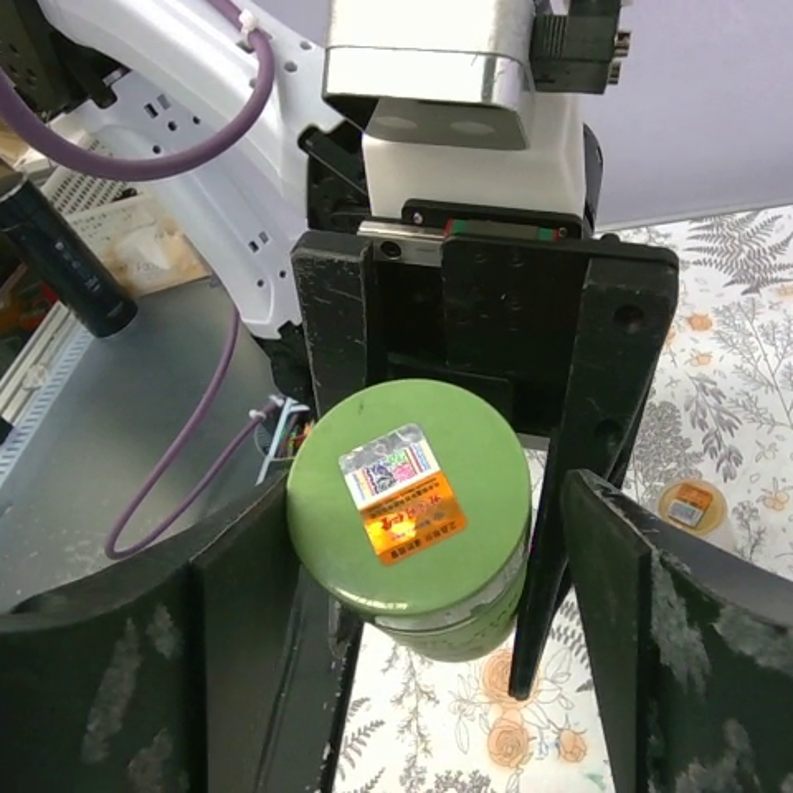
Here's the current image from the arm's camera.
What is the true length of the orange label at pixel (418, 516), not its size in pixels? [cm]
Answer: Approximately 1.8 centimetres
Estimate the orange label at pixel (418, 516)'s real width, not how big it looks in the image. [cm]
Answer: Approximately 1.2 centimetres
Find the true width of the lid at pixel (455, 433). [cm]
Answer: Approximately 4.7 centimetres
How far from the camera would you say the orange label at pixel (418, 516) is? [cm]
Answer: Approximately 12.4 centimetres
